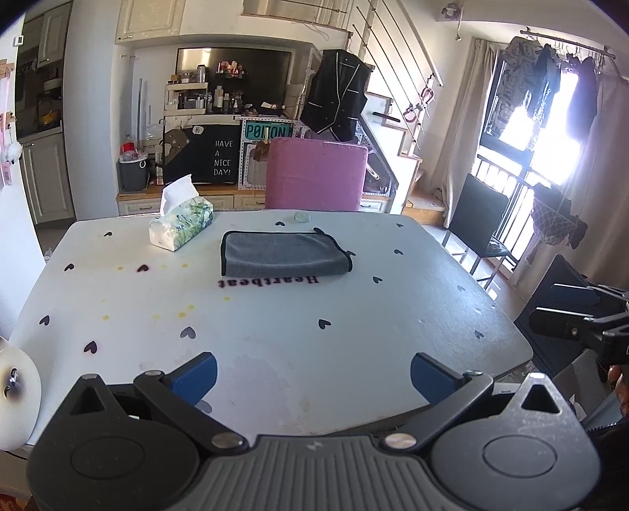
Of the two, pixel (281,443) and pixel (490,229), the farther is pixel (490,229).
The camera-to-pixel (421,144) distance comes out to 8.7ft.
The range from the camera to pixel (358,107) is 6.2ft.
